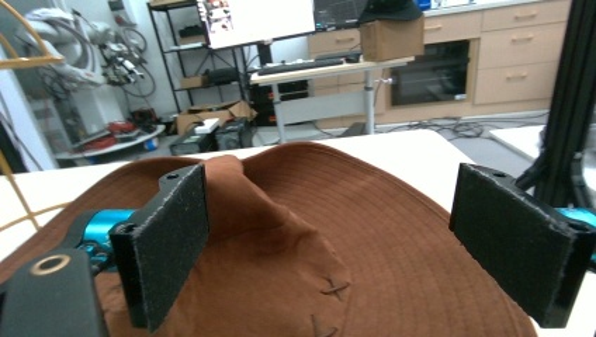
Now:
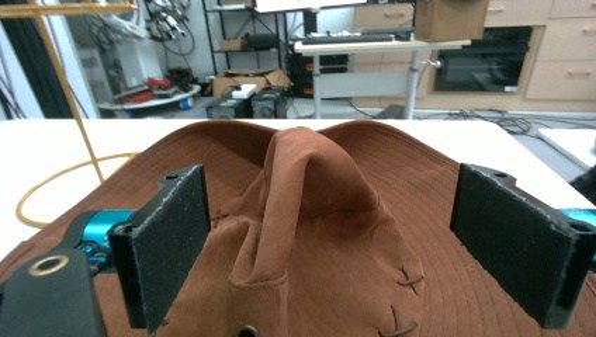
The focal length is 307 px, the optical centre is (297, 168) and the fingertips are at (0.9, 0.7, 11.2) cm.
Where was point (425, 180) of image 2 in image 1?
[357, 191]
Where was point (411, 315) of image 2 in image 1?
[331, 321]
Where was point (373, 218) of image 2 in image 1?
[286, 233]
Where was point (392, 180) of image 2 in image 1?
[329, 195]
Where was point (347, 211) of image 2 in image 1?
[258, 229]
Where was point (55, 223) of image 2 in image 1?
out of view
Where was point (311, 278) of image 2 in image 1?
[225, 299]
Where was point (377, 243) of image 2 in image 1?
[302, 257]
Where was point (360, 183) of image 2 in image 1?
[258, 201]
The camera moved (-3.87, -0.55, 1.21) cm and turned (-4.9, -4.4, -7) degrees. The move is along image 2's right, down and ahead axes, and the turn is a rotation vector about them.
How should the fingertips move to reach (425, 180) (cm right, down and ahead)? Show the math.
Same point in image 1: (357, 191)
Lens distortion: small
Without the rotation = (357, 191) rotated by (4.9, 4.4, 7) degrees = (380, 174)
Shift in x = 380 − 425 = -45 px
Pixels from centre = 380 − 297 = 83 px
Depth = (focal length × move right − pixels from centre × move ahead) ÷ shift = (307 × (-3.87) − 83 × 1.21) ÷ (-45) = (-1188.09 − 100.43) ÷ (-45) = -1288.52 ÷ (-45) = 28.6 cm
Right of the camera = (x − centre x) × depth ÷ focal length = (425 − 297) × 28.6 ÷ 307 = 11.9 cm
Down from the camera = (y − centre y) × depth ÷ focal length = (180 − 168) × 28.6 ÷ 307 = 1.1 cm
From the fingertips = (right, down, depth) − fingertips = (11.9, 1.1, 28.6) − (0.9, 0.7, 11.2) = (11.0, 0.4, 17.4) cm
Between the fingers? no
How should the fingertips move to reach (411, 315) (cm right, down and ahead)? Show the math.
Same point in image 1: (331, 321)
Lens distortion: small
Without the rotation = (331, 321) rotated by (4.9, 4.4, 7) degrees = (336, 295)
Shift in x = 336 − 411 = -75 px
Pixels from centre = 336 − 297 = 39 px
Depth = (focal length × move right − pixels from centre × move ahead) ÷ shift = (307 × (-3.87) − 39 × 1.21) ÷ (-75) = (-1188.09 − 47.19) ÷ (-75) = -1235.28 ÷ (-75) = 16.5 cm
Right of the camera = (x − centre x) × depth ÷ focal length = (411 − 297) × 16.5 ÷ 307 = 6.1 cm
Down from the camera = (y − centre y) × depth ÷ focal length = (315 − 168) × 16.5 ÷ 307 = 7.9 cm
From the fingertips = (right, down, depth) − fingertips = (6.1, 7.9, 16.5) − (0.9, 0.7, 11.2) = (5.2, 7.2, 5.3) cm
Between the fingers? no
